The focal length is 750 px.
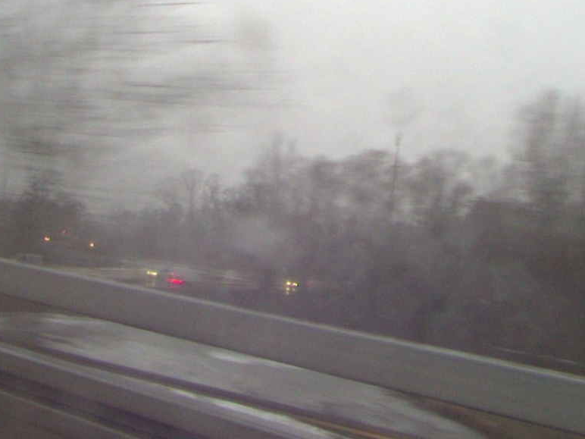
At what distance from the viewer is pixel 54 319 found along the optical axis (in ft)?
13.2

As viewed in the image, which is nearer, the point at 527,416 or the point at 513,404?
the point at 527,416

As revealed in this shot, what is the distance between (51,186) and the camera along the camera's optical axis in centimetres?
1037

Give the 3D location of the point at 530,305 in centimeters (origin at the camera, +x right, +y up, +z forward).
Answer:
(1981, -693, 6296)

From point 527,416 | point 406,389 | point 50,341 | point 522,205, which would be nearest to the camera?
point 50,341

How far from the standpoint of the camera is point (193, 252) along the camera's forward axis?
10029mm

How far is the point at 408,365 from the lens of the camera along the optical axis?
208 ft

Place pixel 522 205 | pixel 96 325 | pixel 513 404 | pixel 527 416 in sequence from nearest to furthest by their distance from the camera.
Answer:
1. pixel 96 325
2. pixel 527 416
3. pixel 513 404
4. pixel 522 205

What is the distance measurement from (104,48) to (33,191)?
2465 millimetres

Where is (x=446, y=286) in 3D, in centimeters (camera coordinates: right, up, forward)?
(1482, -619, 7251)

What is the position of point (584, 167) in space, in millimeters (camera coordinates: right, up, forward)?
(21164, 3586, 54919)

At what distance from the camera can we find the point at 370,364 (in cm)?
6687

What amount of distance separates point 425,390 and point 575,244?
1622 cm

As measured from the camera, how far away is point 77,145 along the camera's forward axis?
10.4 metres

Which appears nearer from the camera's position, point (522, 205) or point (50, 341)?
point (50, 341)

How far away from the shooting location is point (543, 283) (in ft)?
193

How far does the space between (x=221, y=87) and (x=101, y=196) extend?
90.8 inches

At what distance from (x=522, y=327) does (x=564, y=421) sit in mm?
16637

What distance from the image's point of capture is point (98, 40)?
458 inches

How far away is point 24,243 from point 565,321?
162 feet

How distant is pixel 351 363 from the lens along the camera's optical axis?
68355mm

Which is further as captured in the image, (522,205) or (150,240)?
(522,205)

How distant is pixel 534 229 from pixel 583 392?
13636 mm
